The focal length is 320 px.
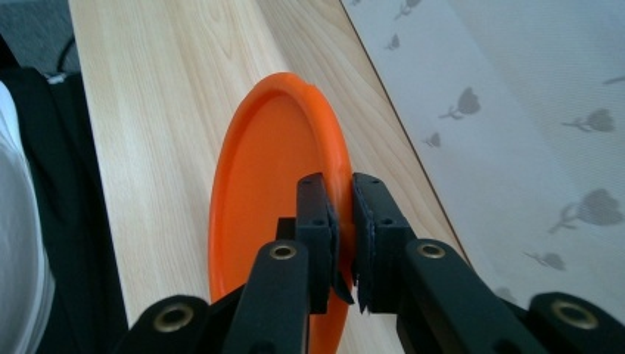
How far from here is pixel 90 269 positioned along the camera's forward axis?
9.81 inches

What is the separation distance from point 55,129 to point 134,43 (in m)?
0.11

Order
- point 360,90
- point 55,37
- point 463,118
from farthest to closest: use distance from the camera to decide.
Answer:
point 55,37
point 360,90
point 463,118

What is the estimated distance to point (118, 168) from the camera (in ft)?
0.80

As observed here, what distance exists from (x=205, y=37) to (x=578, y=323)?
1.090 feet

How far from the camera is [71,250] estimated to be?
248 millimetres

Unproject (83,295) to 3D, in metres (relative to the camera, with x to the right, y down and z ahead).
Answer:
(-0.173, 0.090, 0.241)

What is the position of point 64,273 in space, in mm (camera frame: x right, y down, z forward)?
(-188, 73, 241)

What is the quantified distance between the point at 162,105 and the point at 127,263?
0.427 feet

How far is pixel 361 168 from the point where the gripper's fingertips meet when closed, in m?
0.17

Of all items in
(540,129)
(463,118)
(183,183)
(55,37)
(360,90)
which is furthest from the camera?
(55,37)

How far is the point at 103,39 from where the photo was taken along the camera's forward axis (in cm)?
28.8

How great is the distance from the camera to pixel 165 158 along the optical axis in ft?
0.82

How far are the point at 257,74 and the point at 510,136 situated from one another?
21.4 centimetres

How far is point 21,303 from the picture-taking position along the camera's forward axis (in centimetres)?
21.9

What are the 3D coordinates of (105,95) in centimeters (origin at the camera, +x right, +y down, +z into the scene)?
(-17.3, -6.8, 26.6)

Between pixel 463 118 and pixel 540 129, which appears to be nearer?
pixel 540 129

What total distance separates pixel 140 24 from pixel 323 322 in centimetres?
32.4

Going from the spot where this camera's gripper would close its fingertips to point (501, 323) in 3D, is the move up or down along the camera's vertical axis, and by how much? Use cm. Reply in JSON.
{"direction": "down", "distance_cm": 1.7}

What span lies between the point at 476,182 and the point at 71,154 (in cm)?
34.6

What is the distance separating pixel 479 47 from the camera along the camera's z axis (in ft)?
0.65

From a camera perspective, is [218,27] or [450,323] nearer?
[450,323]

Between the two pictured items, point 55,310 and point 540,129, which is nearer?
point 540,129

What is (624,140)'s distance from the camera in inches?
5.57

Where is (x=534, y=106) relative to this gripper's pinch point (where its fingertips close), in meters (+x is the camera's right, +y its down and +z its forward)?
(0.114, -0.045, 0.063)

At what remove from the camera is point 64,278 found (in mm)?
240

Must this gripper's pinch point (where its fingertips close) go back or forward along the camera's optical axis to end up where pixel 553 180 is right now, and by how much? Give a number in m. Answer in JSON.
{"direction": "forward", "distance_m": 0.063}
